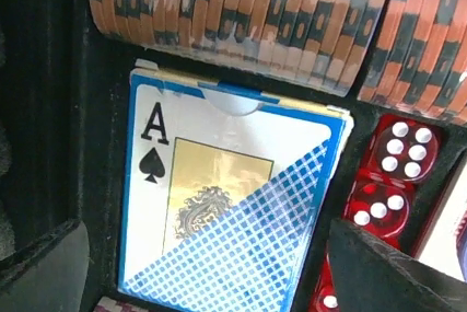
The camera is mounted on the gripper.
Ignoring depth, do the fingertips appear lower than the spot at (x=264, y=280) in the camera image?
No.
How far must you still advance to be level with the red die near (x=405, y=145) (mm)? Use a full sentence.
In the pointing direction, the distance still to close between the jaws and the red die near (x=405, y=145) is 8 millimetres.
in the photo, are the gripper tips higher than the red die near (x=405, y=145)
No.
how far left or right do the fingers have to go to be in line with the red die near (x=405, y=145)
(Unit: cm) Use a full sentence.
In the left-right direction, the red die near (x=405, y=145) is displaced from the claw by 5.6 centimetres to the right.
